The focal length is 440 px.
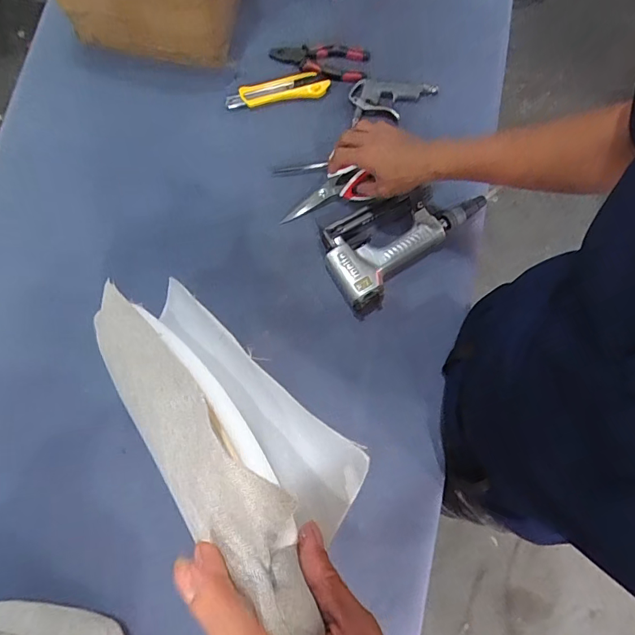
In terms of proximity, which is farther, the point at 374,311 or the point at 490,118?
the point at 490,118

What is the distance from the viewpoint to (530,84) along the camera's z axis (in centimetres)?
147.3

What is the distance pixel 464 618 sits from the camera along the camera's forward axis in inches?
49.11

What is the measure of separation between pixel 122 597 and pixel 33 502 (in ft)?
0.569

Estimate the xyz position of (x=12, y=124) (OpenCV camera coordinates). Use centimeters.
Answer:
(-46.2, -29.2, 66.9)

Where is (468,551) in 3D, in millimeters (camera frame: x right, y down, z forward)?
(465, 720, 1358)

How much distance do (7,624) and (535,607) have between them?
1315mm

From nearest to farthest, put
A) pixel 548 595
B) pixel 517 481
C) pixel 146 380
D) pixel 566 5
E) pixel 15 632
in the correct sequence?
pixel 146 380 < pixel 517 481 < pixel 15 632 < pixel 548 595 < pixel 566 5

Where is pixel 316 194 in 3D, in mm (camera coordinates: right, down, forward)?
(-2, -182, 653)

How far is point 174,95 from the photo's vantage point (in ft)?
2.252

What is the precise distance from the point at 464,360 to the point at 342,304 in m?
0.191

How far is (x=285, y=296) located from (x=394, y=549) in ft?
1.239

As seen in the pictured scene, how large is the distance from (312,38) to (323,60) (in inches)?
1.48

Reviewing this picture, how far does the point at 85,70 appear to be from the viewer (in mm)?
657

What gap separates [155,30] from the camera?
0.661 m

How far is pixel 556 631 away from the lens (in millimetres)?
1257

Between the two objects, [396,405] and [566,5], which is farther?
[566,5]

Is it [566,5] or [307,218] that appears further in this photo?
[566,5]

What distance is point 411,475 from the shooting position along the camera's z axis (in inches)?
24.27

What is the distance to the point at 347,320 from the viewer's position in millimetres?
631

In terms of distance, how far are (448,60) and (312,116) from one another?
0.261 meters

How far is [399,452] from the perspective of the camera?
0.621 m

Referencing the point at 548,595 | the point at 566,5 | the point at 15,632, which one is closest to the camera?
the point at 15,632
